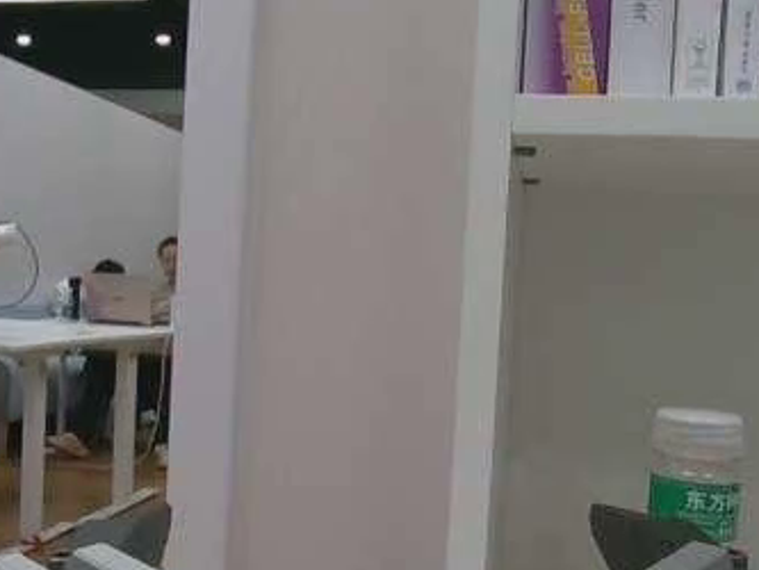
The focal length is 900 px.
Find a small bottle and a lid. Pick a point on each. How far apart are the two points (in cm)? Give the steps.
Small bottle: at (694, 484), depth: about 41.0 cm
Lid: at (700, 434), depth: about 41.1 cm
Difference across the image: about 2.3 cm
Depth difference = 41.1 - 41.0 = 0.1 cm
Total distance = sqrt(difference across the image^2 + depth difference^2) = sqrt(2.3^2 + 0.1^2) = 2.3 cm
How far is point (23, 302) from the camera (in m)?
4.70
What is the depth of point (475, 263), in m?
0.41
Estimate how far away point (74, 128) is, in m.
5.67
